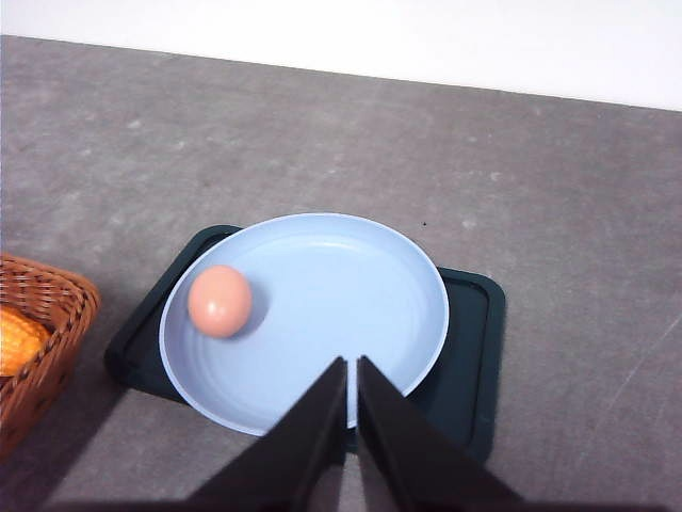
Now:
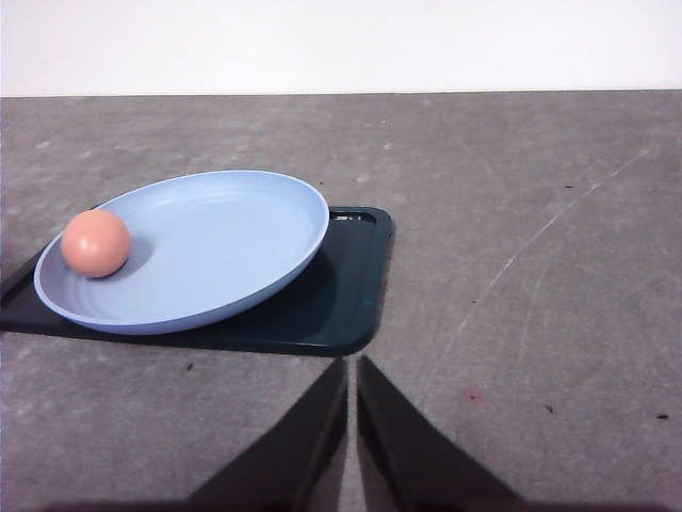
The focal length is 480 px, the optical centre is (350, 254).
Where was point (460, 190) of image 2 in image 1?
[577, 257]
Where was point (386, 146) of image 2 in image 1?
[493, 176]
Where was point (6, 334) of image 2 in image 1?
[133, 392]
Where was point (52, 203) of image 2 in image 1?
[154, 213]
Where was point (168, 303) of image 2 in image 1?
[285, 383]
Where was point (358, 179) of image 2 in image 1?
[464, 224]
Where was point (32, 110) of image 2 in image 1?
[117, 68]
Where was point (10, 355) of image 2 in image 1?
[138, 421]
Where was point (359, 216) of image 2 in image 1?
[471, 285]
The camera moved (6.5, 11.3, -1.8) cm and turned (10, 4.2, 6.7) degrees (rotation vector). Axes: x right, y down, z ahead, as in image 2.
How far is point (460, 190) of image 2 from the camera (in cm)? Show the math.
In image 1: (577, 257)
Lens distortion: small
With the camera's turn undone = (577, 257) rotated by (-10, -4.2, -6.7) degrees = (541, 316)
Shift in y = 316 - 190 = 126 px
Pixels from centre = 316 - 254 = 62 px
Depth = (focal length * move down - pixels from centre * move ahead) / shift = (480 * 11.3 - 62 * (-1.8)) / 126 = (5424 - (-111.6)) / 126 = 5535.6 / 126 = 43.9 cm
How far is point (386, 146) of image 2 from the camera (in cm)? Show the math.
In image 1: (493, 176)
Lens distortion: small
With the camera's turn undone = (493, 176) rotated by (-10, -4.2, -6.7) degrees = (449, 247)
Shift in y = 247 - 146 = 101 px
Pixels from centre = 247 - 254 = -7 px
Depth = (focal length * move down - pixels from centre * move ahead) / shift = (480 * 11.3 - (-7) * (-1.8)) / 101 = (5424 - 12.6) / 101 = 5411.4 / 101 = 53.6 cm
